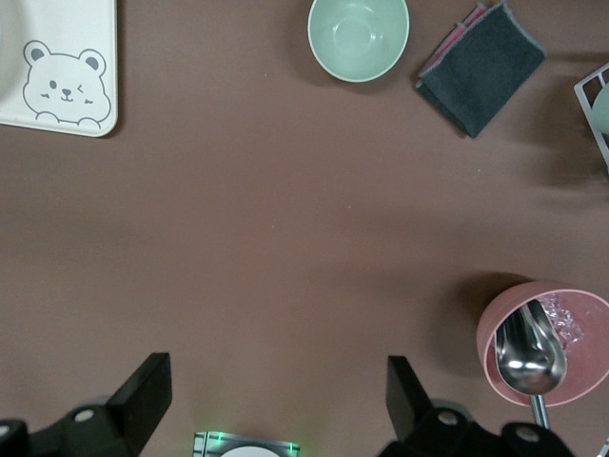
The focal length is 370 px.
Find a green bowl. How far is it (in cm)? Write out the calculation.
Pixel: (359, 36)
Endpoints: (309, 41), (406, 41)
Size in pixels = 406 - 309 = 97 px
Physical size: about 11.8 cm
Depth = focal length * physical size / size in pixels = 370 * 11.8 / 97 = 45.0 cm
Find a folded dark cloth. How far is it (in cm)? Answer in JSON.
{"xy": [481, 65], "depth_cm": 48.0}
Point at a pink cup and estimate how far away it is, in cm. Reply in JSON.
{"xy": [592, 354], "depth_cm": 56.3}
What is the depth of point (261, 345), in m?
0.61
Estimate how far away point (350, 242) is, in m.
0.56
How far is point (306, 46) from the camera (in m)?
0.48
